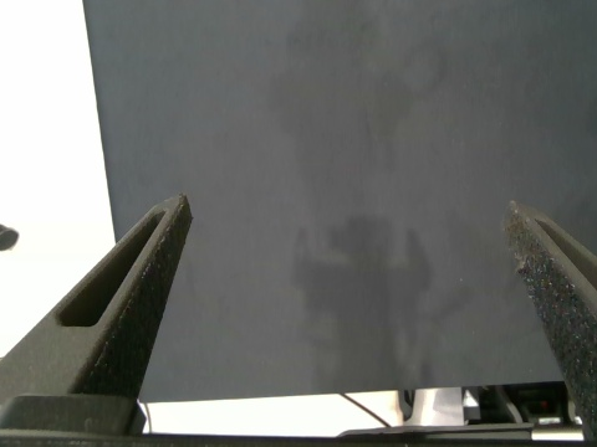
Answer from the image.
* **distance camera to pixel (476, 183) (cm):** 39
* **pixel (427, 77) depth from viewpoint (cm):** 39
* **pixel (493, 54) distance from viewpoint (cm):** 38
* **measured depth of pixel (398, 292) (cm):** 40
